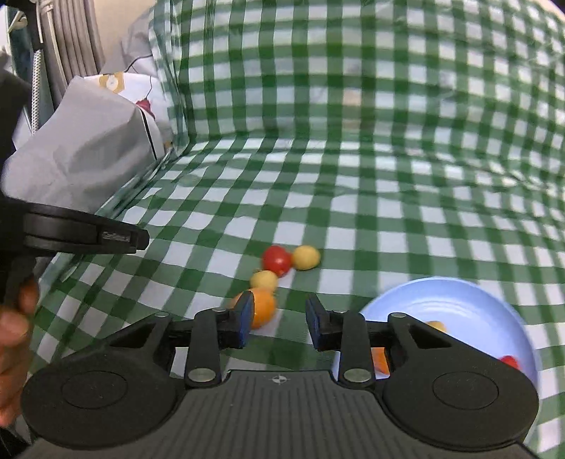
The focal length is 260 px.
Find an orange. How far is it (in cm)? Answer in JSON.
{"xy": [265, 303], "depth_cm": 22.9}
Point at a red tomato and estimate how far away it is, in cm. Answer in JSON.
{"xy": [277, 260], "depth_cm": 27.3}
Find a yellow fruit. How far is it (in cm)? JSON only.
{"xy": [304, 255], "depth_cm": 27.8}
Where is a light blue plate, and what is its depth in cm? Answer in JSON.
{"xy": [475, 317], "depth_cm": 20.0}
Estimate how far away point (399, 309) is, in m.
0.220
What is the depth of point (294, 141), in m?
0.492
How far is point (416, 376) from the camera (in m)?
0.052
